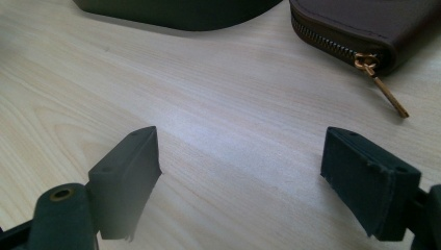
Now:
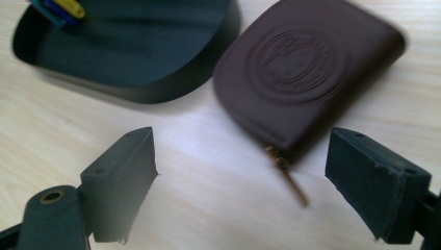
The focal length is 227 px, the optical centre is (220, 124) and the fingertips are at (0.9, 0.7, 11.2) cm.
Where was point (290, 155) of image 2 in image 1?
[393, 57]
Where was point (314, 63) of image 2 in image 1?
out of view
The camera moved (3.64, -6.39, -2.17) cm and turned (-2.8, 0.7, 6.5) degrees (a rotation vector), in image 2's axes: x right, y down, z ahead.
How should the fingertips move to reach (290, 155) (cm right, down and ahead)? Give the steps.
In image 1: (393, 57)
Lens distortion: small
Corrected for the turn = (393, 57) rotated by (2.8, -0.7, -6.5) degrees = (382, 26)
Parallax in y = 26 - 155 = -129 px
Pixels from centre = 26 - 124 = -98 px
Depth = (focal length * move down - pixels from centre * move ahead) / parallax = (227 * (-6.39) - (-98) * (-2.17)) / (-129) = (-1450.53 - 212.66) / (-129) = -1663.19 / (-129) = 12.9 cm
Right of the camera = (x - centre x) * depth / focal length = (290 - 220) * 12.9 / 227 = 4.0 cm
Down from the camera = (y - centre y) * depth / focal length = (155 - 124) * 12.9 / 227 = 1.8 cm
Offset = (right, down, depth) - fingertips = (4.0, 1.8, 12.9) - (0.9, 0.7, 11.2) = (3.1, 1.1, 1.7) cm
Between the fingers? maybe
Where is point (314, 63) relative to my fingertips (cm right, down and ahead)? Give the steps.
In image 1: out of view, so can't triangulate
Depth by eye ≈ 13.5 cm
Right of the camera = (x - centre x) * depth / focal length = (314 - 220) * 13.5 / 227 = 5.6 cm
Down from the camera = (y - centre y) * depth / focal length = (63 - 124) * 13.5 / 227 = -3.6 cm
Offset = (right, down, depth) - fingertips = (5.6, -3.6, 13.5) - (0.9, 0.7, 11.2) = (4.7, -4.3, 2.3) cm
Between the fingers? no
